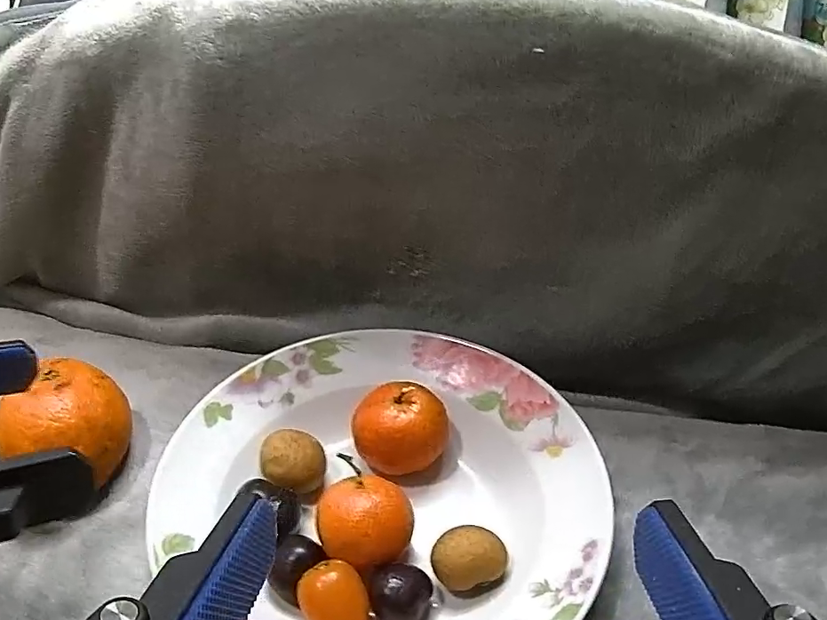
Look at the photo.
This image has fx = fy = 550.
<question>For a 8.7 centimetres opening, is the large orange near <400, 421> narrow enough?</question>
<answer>Yep</answer>
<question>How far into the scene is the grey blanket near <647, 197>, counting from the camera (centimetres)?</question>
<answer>20.8</answer>
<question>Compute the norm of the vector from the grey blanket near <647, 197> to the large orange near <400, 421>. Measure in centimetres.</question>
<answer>13.6</answer>
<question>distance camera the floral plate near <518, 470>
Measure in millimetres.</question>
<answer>224</answer>
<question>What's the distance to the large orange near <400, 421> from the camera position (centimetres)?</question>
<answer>21.6</answer>
